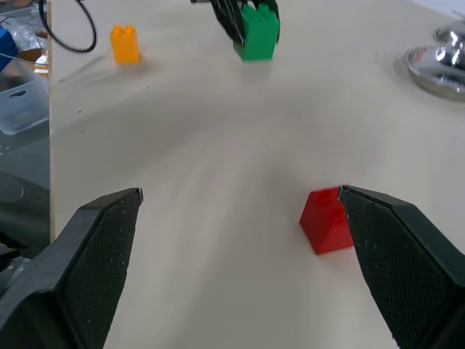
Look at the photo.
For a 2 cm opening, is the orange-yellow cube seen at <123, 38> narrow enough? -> No
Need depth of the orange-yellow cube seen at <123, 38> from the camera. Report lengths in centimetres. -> 36.6 cm
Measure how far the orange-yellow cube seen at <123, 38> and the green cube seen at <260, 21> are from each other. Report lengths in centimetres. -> 18.0 cm
